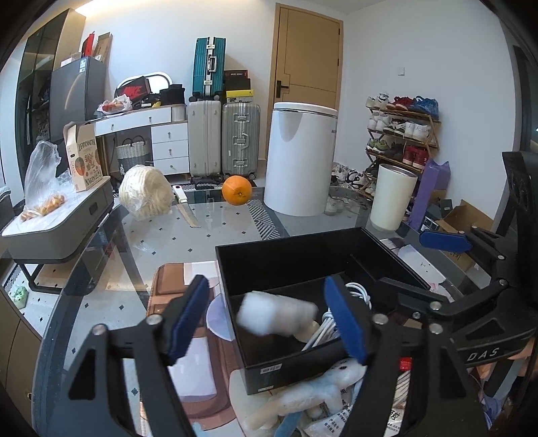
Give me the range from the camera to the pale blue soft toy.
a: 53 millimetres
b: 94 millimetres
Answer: b: 94 millimetres
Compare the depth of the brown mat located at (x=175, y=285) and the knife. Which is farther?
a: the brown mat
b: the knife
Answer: b: the knife
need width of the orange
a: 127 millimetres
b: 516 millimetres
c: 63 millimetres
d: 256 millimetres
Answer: c: 63 millimetres
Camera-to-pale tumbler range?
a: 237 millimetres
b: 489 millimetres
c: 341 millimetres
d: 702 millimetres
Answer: c: 341 millimetres
